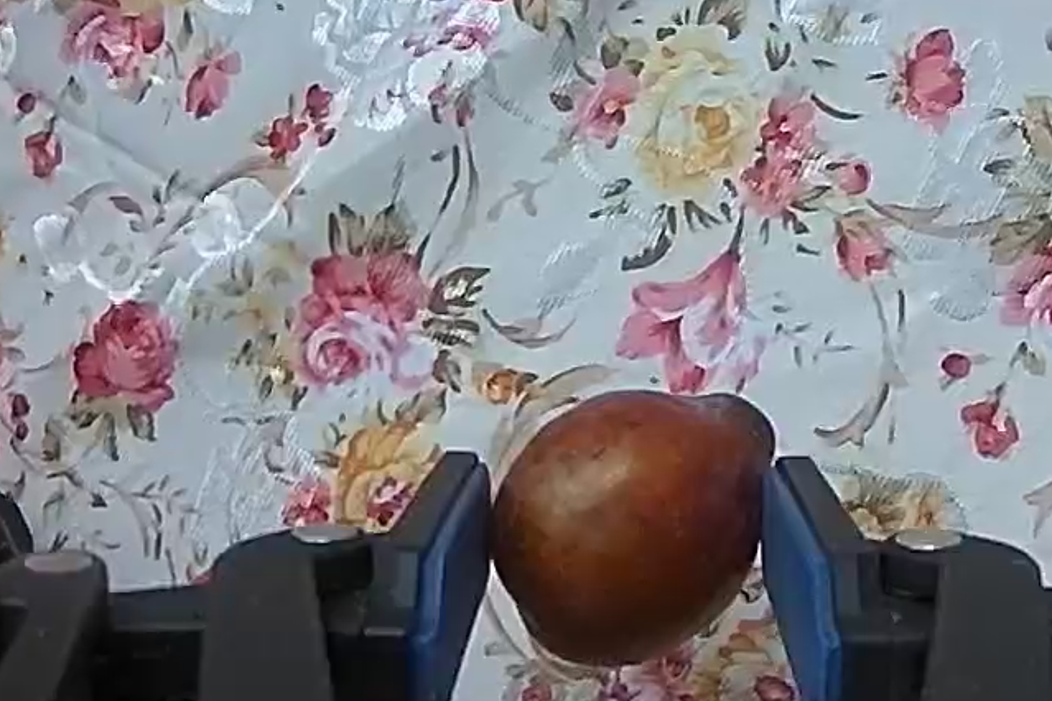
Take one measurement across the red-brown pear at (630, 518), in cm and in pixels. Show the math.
True size ~ 3.0 cm
Edges: (620, 664), (639, 390)
Apparent size = sqrt((639 - 620)**2 + (664 - 390)**2) = 275 px
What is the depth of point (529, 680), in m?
0.214
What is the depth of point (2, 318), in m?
0.239
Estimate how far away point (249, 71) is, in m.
0.242
